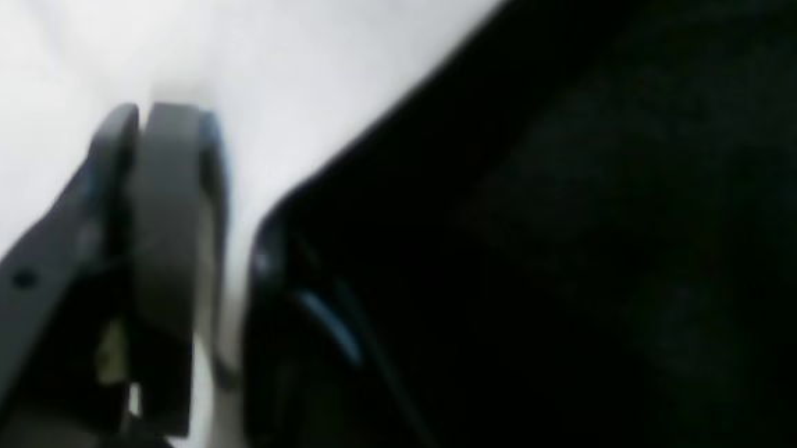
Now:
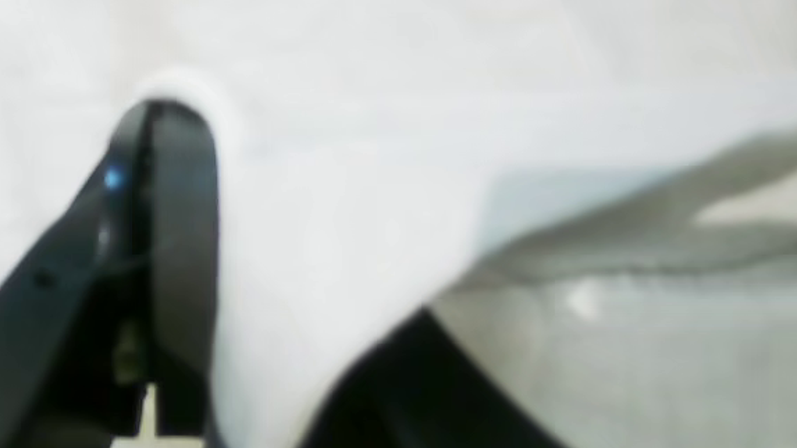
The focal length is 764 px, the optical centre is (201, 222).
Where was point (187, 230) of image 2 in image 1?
moved
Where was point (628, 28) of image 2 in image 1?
out of view
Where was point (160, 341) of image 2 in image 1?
on the gripper
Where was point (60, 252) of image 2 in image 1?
on the gripper
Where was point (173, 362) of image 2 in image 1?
on the gripper
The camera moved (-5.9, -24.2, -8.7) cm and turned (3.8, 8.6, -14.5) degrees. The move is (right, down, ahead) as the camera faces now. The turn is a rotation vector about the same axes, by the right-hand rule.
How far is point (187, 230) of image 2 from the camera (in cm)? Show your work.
Same point in image 1: it moved, so can't triangulate
Depth by eye ≈ 9.1 cm
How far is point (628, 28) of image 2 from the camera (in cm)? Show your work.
Same point in image 1: out of view, so can't triangulate
Depth by eye ≈ 14.9 cm
